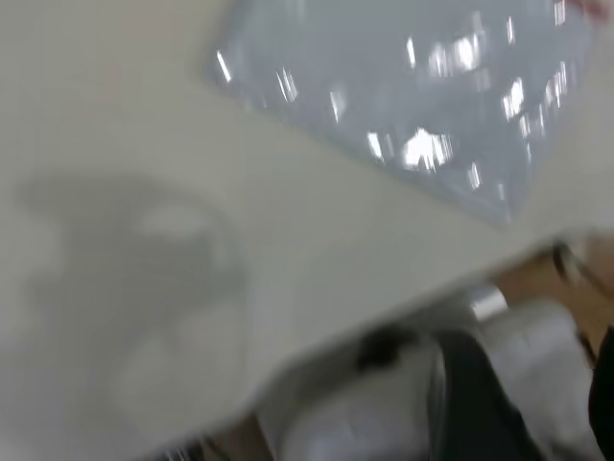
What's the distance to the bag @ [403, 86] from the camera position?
20.7 in
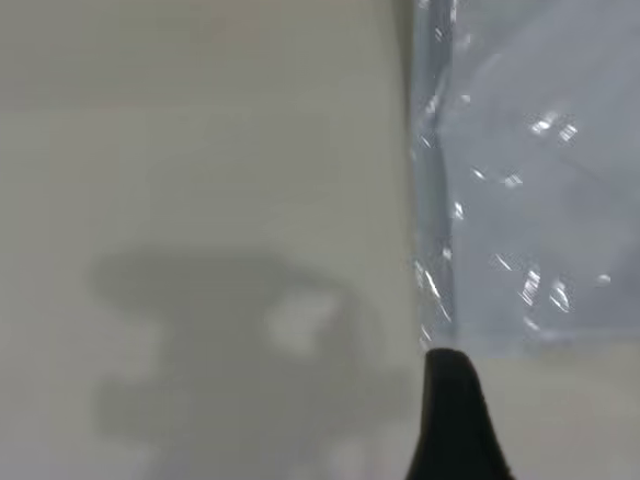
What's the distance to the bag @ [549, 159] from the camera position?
15.1 in
